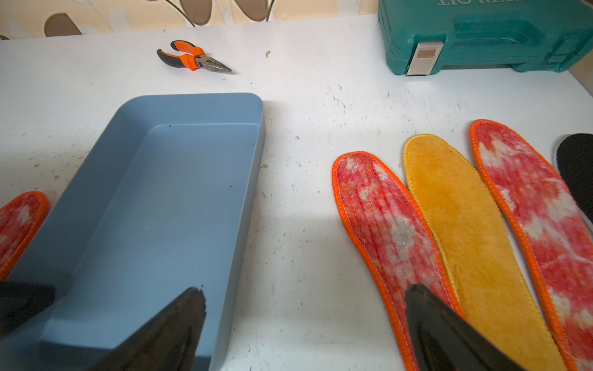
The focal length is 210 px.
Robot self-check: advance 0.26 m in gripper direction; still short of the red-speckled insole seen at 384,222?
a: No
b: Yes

a

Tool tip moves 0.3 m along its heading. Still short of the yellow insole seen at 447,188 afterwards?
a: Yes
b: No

b

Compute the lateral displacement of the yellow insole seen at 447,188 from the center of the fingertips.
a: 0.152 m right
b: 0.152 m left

a

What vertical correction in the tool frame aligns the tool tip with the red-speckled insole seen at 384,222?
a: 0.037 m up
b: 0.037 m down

b

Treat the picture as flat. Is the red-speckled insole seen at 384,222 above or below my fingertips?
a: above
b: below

a

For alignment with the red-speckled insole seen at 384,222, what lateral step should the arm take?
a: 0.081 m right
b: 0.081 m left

a

